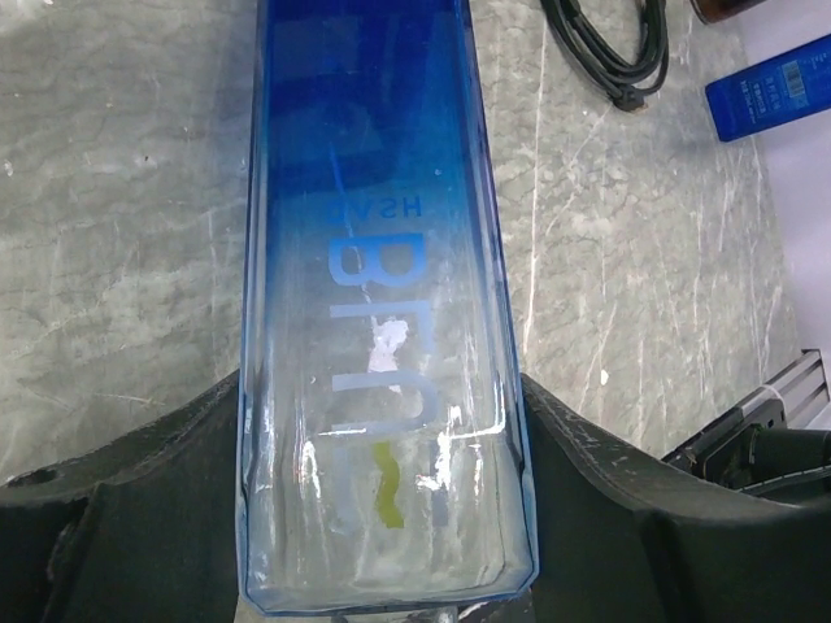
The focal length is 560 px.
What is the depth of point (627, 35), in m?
0.443
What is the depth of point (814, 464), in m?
0.433
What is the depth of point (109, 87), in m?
0.187
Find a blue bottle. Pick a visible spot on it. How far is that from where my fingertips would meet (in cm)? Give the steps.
Where the fingertips would meet: at (393, 381), depth ≈ 14.9 cm
Blue bottle: at (388, 512), depth ≈ 10.9 cm
Ahead = object depth − fingertip depth = 10.9 − 14.9 = -4.0 cm
Right of the fingertips ≈ 0.1 cm
Down from the fingertips ≈ 2.1 cm
Total distance = √(ahead² + right² + down²) = √((-4.0)² + 0.1² + 2.1²) = 4.5 cm
